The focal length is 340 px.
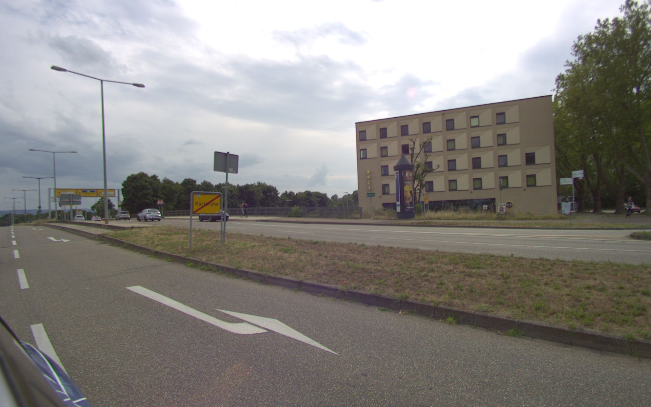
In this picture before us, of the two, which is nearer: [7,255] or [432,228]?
[7,255]

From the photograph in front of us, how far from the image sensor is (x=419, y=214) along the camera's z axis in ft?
105

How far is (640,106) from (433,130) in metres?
21.5

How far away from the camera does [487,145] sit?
4514 cm

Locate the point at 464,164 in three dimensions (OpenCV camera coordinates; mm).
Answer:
(19665, -5062, 46231)

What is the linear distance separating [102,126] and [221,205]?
18.7 metres

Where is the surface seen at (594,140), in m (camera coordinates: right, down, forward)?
(36.61, -8.02, 45.21)

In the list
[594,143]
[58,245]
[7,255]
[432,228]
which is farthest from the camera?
[594,143]

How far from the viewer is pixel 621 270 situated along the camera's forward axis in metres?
5.22

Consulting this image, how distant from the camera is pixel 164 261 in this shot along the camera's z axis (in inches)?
377

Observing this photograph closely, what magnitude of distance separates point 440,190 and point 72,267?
45247 millimetres

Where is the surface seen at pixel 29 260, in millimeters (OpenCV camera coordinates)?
(-8688, 1705, 10106)

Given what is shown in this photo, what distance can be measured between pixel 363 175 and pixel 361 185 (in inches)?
57.1

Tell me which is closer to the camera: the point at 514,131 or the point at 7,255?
the point at 7,255

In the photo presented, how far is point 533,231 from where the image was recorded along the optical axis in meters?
16.9

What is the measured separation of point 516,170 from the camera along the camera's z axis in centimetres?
4375

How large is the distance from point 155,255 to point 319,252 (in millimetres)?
5630

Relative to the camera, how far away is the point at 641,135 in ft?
123

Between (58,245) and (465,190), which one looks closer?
(58,245)

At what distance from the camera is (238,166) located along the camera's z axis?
11.1 m

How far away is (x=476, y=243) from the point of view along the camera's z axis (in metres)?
10.6

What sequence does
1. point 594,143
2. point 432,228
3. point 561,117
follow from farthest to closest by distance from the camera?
point 561,117 > point 594,143 > point 432,228

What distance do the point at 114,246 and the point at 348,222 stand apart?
16058 mm
